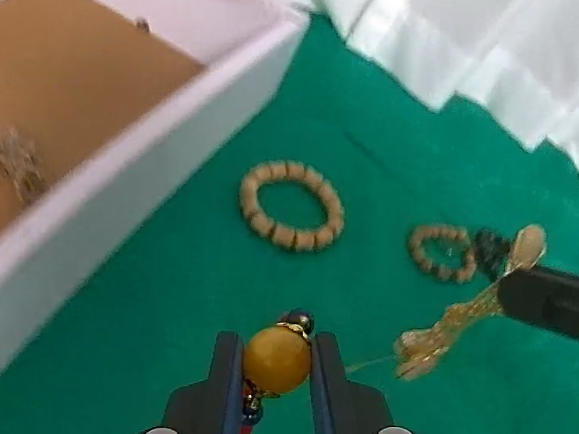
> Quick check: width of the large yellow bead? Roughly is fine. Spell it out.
two centimetres
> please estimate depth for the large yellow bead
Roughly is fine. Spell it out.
twelve centimetres
